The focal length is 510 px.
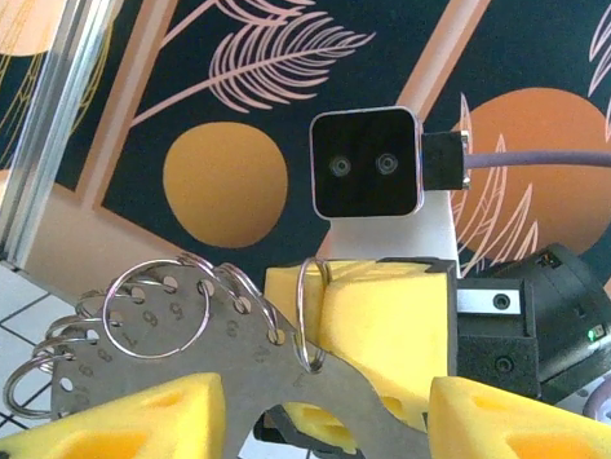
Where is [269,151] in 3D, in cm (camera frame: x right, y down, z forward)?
(-4.8, -10.4, 68.1)

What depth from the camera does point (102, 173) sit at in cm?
73.1

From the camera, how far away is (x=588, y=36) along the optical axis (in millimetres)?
577

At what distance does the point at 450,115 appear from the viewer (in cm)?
62.8

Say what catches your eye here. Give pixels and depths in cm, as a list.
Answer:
- ringed metal strip (277, 380): 12.2 cm
- painted walls (296, 29): 63.2 cm

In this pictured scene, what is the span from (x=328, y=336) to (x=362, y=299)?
0.012 m

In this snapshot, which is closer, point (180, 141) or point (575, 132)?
point (575, 132)

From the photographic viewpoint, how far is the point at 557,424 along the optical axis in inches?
2.83

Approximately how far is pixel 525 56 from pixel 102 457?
642mm

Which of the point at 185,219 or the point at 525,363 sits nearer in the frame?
the point at 525,363

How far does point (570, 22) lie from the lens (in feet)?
1.891

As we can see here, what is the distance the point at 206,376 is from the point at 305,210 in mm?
609

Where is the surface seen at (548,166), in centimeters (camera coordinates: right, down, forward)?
(30.3, -7.9, 62.4)

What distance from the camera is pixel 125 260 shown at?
761mm

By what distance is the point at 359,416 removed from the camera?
121mm

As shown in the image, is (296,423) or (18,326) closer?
(296,423)

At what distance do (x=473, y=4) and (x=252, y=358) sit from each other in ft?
1.939

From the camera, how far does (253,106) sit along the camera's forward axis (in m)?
0.668
